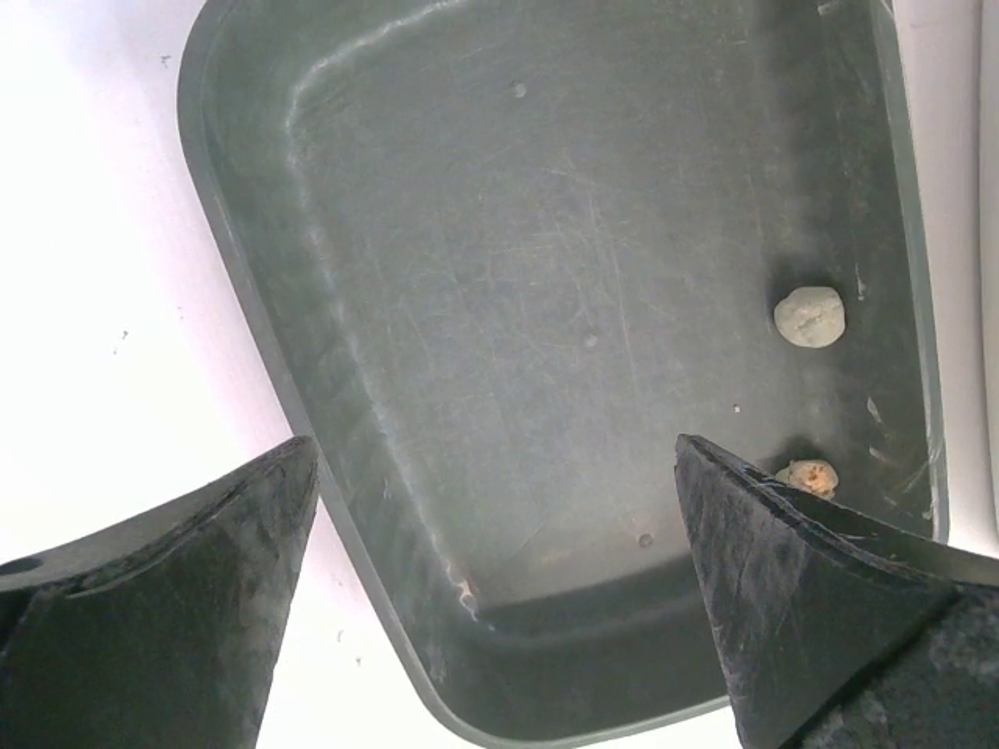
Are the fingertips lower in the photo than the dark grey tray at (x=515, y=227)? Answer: Yes.
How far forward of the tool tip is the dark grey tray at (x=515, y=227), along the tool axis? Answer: Roughly 15.2 cm ahead of the tips.
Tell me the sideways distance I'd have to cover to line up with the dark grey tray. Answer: My estimate is 0.8 cm right.
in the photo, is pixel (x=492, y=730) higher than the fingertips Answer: No.
